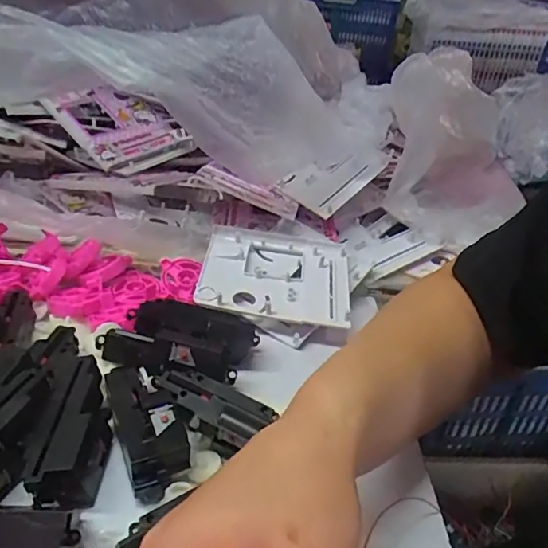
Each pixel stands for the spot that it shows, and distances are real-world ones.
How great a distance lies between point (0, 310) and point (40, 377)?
118 millimetres

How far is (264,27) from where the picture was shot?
1.552 ft

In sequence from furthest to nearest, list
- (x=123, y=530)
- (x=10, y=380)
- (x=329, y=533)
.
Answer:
(x=10, y=380)
(x=123, y=530)
(x=329, y=533)

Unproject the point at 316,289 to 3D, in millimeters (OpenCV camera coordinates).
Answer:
(40, 15, 496)

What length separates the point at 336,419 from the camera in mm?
222

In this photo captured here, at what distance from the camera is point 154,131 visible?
67.8 centimetres

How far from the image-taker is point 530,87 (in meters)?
0.798

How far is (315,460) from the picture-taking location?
0.662 ft

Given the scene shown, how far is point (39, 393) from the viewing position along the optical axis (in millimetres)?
329

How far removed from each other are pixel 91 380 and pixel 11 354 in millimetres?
65

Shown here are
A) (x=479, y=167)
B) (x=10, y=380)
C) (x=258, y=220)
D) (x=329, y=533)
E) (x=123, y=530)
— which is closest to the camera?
(x=329, y=533)

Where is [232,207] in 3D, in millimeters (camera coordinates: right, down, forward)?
(-49, -78, 617)

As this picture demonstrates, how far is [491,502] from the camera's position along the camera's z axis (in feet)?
3.396

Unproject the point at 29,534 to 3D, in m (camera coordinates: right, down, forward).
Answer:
(-0.124, 0.133, 0.267)

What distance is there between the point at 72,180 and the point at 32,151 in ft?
0.240

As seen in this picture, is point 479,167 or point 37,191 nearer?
point 37,191

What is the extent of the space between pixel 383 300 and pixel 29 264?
35.2 centimetres

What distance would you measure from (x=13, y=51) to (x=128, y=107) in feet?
0.733

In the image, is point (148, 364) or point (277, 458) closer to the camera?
point (277, 458)

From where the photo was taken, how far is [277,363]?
45.0 cm

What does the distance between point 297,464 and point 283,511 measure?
20 millimetres

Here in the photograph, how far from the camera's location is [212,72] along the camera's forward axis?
426mm

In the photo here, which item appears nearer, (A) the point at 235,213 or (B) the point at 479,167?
(A) the point at 235,213
